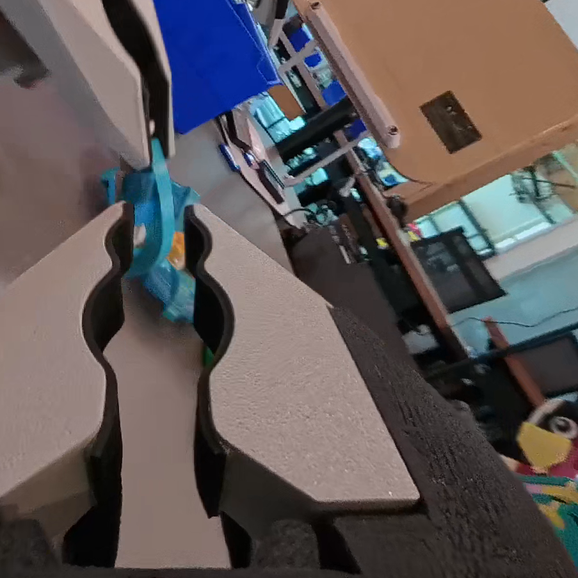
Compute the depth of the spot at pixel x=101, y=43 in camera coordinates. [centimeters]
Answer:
12.5 cm, roughly.
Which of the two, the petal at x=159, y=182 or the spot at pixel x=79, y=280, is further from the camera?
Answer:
The petal at x=159, y=182 lies farther out.
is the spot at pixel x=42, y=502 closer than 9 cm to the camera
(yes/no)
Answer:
yes
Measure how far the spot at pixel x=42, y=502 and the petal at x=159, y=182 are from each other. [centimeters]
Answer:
Around 10.6 cm, point to point.
